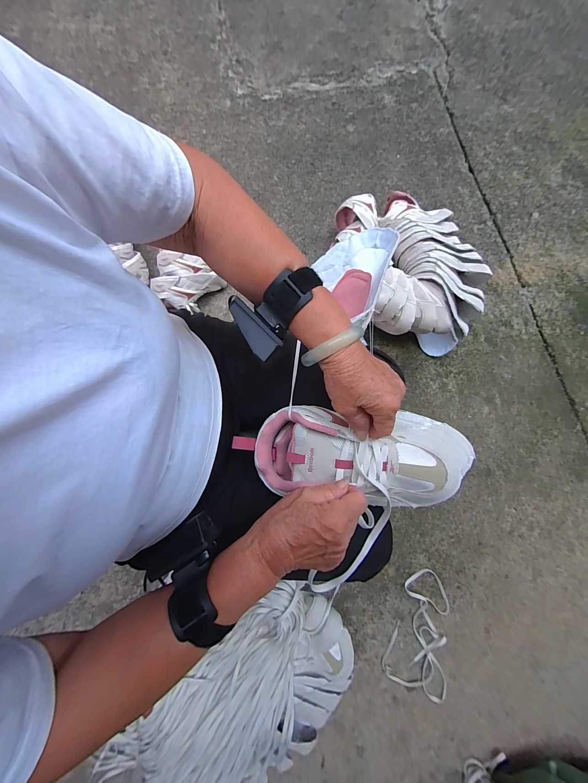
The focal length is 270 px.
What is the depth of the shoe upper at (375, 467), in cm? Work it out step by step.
Edges: (233, 448), (474, 460)
Actual size ≈ 30.0 cm
Apparent size = √((474 - 233)² + (460 - 448)²) = 241 px
Depth = focal length × actual size / apparent size = 270 × 30.0 / 241 = 33.6 cm
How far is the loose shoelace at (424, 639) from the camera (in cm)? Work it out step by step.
Edges: (432, 570), (428, 697)
Actual size ≈ 33.0 cm
Apparent size = √((432 - 428)² + (697 - 570)²) = 127 px
Depth = focal length × actual size / apparent size = 270 × 33.0 / 127 = 70.2 cm
